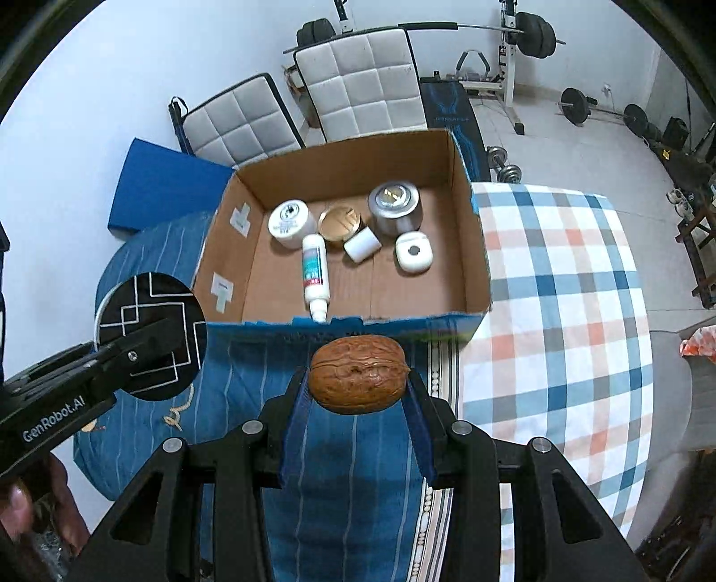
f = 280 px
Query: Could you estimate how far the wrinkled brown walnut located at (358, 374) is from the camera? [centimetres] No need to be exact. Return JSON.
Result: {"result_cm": 9}
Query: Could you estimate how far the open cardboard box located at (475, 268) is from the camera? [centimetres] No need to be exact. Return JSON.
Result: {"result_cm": 26}
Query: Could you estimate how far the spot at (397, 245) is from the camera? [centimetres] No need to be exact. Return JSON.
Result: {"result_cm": 34}
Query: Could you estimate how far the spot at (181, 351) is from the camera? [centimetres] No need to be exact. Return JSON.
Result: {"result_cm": 13}
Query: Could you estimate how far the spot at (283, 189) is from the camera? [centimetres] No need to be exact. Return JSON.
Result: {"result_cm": 40}
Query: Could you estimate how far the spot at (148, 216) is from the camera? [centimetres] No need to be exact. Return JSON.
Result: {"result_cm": 59}
